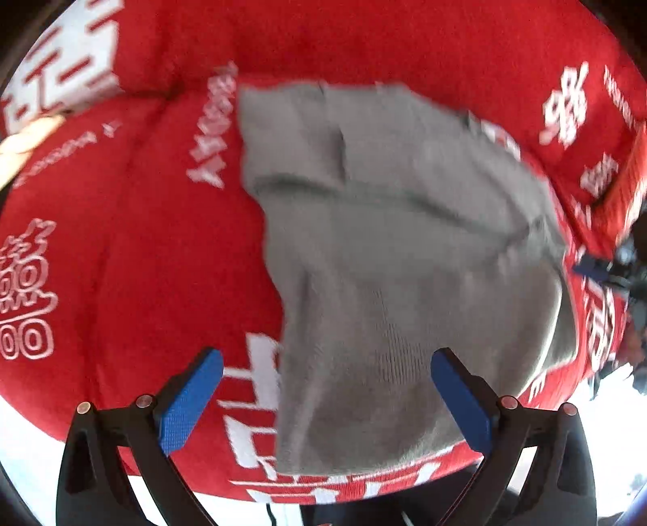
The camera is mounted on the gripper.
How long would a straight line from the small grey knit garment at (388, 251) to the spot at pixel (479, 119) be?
Roughly 32.8 cm in a straight line.

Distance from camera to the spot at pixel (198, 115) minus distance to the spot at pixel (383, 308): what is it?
Depth difference is 4.0 cm.

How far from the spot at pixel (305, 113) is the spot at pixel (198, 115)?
It comes to 12.4 cm.

